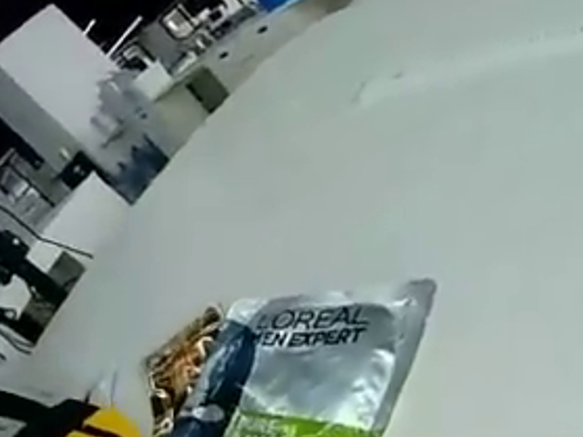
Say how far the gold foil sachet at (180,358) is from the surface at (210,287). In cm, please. Approximately 6.0 cm.
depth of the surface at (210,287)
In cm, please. 28.3 cm from the camera.
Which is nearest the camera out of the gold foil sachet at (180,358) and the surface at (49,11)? That would be the gold foil sachet at (180,358).
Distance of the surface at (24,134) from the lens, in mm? The camera is 4063 mm from the surface at (24,134).
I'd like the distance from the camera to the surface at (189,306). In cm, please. It's 28.4 cm away.
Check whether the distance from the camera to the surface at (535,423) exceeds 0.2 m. no
